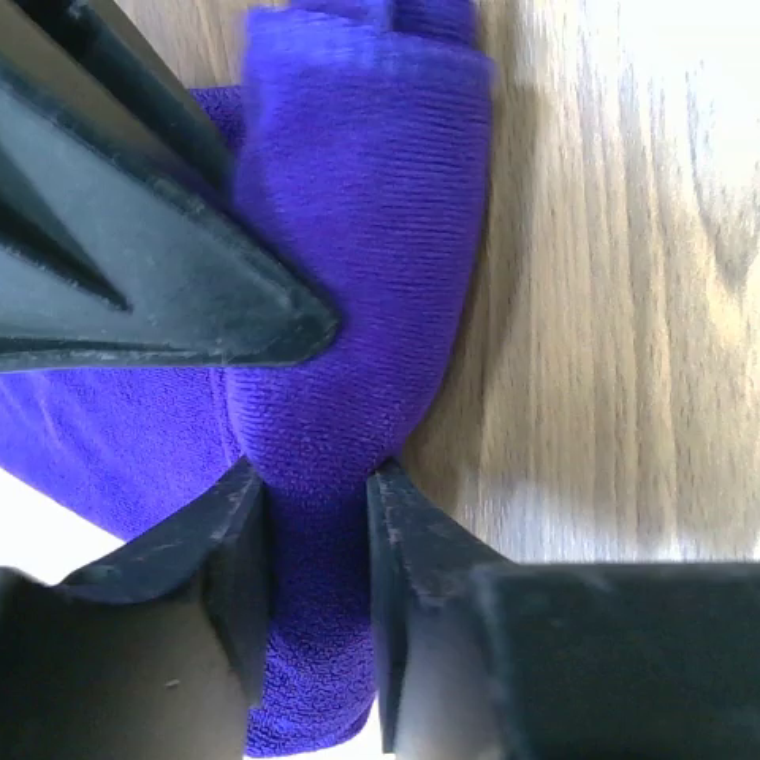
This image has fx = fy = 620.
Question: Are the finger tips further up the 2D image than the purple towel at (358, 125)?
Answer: No.

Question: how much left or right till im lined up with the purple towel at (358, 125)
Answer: Right 8 millimeters.

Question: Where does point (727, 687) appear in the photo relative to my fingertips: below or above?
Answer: Below.

